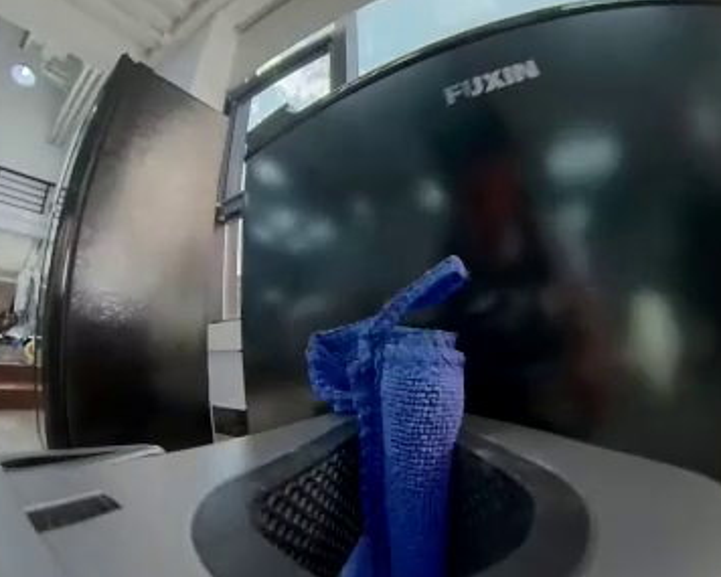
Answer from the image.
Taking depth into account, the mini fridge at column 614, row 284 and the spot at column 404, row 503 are 11 cm apart.
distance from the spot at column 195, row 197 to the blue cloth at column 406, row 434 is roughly 94 cm
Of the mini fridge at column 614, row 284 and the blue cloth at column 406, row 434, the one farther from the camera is the mini fridge.
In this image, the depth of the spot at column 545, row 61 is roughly 12 cm.
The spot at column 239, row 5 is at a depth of 167 cm.
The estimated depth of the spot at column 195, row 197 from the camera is 82 cm.
